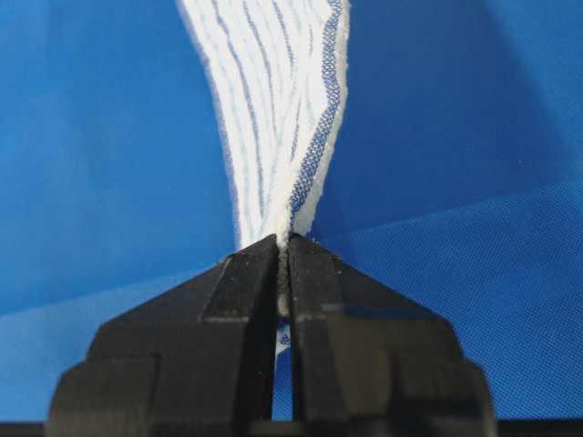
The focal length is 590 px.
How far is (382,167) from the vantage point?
304mm

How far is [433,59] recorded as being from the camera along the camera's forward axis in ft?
1.07

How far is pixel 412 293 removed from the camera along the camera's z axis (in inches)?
10.76

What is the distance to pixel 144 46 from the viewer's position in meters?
0.37

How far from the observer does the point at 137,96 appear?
35.6 cm

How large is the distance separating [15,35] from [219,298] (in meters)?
0.38

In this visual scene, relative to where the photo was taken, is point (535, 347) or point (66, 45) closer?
point (535, 347)

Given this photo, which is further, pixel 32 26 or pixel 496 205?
pixel 32 26

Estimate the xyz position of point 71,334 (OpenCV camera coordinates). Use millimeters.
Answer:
(-109, 54, 298)

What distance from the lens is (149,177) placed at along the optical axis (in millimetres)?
329

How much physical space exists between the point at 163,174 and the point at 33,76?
0.426 ft

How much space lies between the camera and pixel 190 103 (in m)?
0.34

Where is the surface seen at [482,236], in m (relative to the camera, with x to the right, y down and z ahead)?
(0.092, 0.004, 0.278)

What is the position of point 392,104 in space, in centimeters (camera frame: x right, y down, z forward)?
(5.6, -6.6, 31.8)

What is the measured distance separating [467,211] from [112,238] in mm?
184

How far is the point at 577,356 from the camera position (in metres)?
0.25

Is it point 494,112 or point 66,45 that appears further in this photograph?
point 66,45

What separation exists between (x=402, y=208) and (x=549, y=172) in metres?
0.07

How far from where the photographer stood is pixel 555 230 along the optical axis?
27.2cm

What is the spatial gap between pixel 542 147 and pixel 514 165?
17mm
